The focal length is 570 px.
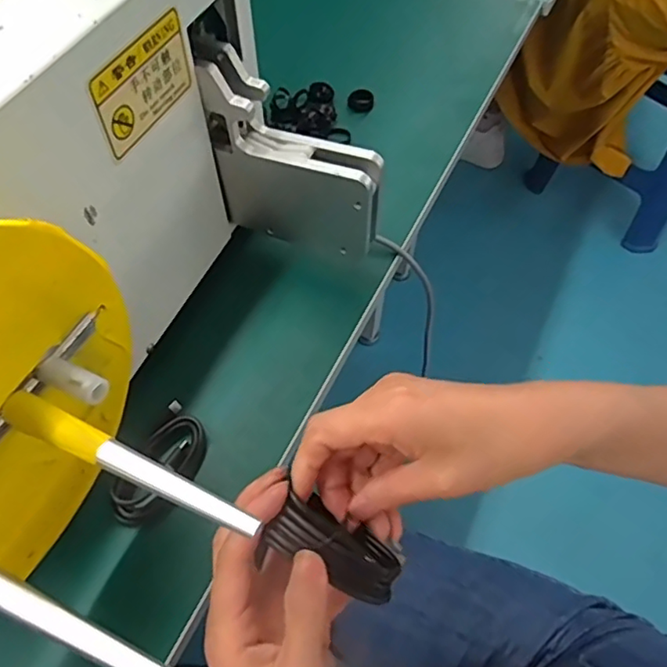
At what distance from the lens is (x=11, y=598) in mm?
203

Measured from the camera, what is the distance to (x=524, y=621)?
18.92 inches

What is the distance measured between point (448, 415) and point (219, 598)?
0.134 metres

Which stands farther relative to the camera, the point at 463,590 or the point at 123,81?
the point at 463,590

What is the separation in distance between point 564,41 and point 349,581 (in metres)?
1.160

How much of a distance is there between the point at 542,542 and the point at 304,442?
0.720 meters

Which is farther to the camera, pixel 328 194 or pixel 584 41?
pixel 584 41

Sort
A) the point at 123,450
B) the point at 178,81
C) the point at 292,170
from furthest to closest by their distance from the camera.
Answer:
the point at 292,170, the point at 178,81, the point at 123,450

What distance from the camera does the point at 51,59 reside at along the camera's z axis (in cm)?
25.9

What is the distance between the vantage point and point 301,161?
0.394 metres

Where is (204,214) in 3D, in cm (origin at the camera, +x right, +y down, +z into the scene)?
(-9.8, -9.1, 43.8)

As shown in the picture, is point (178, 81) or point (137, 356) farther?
point (137, 356)

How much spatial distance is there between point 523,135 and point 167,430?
124.3 cm

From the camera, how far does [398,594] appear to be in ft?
1.733

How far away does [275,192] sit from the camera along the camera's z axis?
42.5cm

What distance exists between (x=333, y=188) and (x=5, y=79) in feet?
0.669

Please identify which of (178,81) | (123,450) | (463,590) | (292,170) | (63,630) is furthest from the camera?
(463,590)

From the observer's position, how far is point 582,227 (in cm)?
154.0

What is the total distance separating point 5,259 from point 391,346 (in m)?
1.084

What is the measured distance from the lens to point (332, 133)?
1.882 ft

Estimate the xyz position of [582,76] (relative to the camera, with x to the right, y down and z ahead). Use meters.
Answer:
(0.494, -0.511, 1.140)

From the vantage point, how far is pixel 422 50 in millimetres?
689

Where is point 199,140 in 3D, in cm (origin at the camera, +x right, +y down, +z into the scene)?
(-9.2, -13.2, 39.4)
